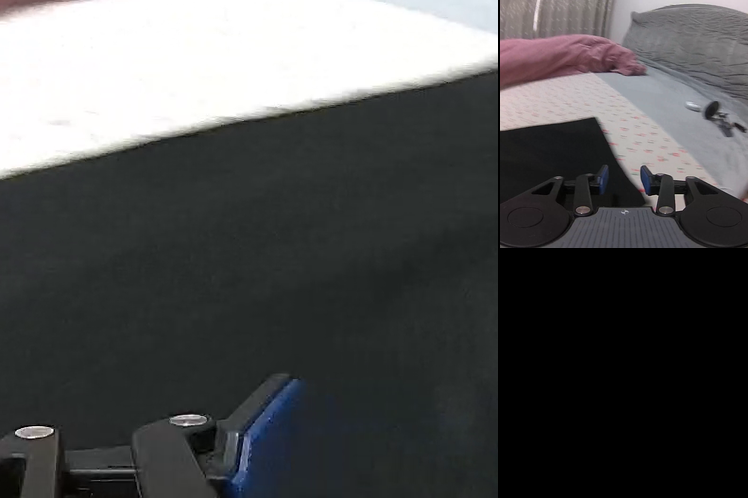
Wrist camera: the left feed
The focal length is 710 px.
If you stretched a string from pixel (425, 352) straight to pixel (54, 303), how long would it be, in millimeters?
145 mm
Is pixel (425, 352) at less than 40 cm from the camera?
yes
